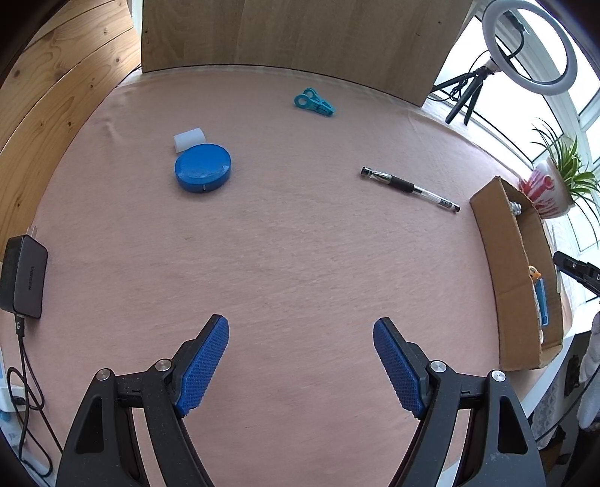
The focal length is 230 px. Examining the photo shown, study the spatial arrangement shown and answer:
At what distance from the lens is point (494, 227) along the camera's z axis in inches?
8.83

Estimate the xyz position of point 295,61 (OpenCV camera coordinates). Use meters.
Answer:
(-0.010, -0.328, 0.286)

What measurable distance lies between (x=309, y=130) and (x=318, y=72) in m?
0.195

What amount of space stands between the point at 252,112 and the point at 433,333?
0.982 feet

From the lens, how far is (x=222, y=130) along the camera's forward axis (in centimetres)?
20.6

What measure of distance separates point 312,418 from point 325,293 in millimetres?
93

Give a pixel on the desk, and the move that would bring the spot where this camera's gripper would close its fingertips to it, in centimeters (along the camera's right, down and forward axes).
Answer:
[300, 244], offset (0.0, -4.4, 4.8)

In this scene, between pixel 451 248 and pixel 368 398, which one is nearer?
pixel 368 398

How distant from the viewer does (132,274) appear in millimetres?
137

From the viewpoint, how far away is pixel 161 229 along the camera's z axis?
0.155 meters

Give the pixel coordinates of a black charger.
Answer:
[24,277]

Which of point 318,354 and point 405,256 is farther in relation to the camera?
point 405,256

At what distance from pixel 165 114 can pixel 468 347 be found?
0.427m

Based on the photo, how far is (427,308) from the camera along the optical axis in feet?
0.609

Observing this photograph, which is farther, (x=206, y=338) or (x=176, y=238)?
(x=176, y=238)

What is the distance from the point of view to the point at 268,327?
0.491 ft

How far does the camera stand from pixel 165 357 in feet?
0.408

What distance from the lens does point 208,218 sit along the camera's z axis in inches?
6.60

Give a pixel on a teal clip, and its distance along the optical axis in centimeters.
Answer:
[313,102], 23.9 centimeters

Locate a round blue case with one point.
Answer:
(203,168)

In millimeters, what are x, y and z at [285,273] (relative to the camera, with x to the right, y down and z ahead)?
(-12, 13, 167)

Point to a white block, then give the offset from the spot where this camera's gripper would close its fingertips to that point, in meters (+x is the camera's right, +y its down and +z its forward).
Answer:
(189, 139), offset (-0.104, -0.144, 0.048)
